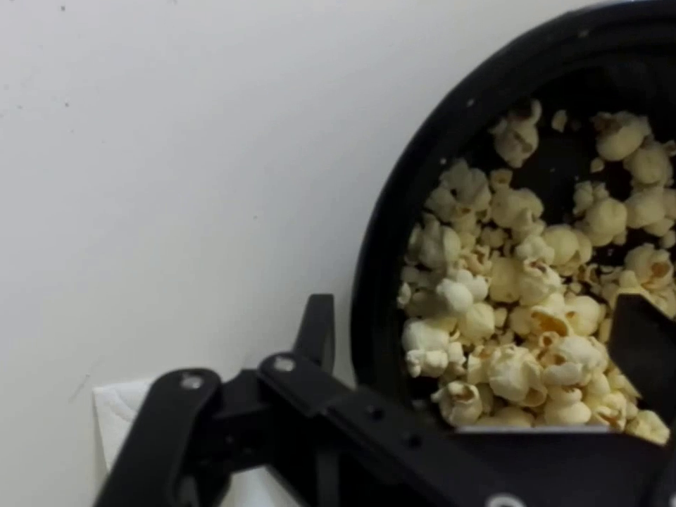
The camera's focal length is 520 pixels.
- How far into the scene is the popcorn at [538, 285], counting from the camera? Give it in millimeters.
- 171mm from the camera.
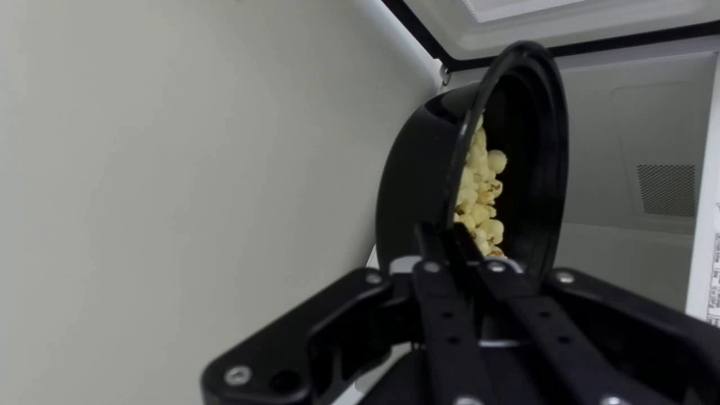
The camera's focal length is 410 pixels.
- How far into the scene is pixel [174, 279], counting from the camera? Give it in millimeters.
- 286mm from the camera.
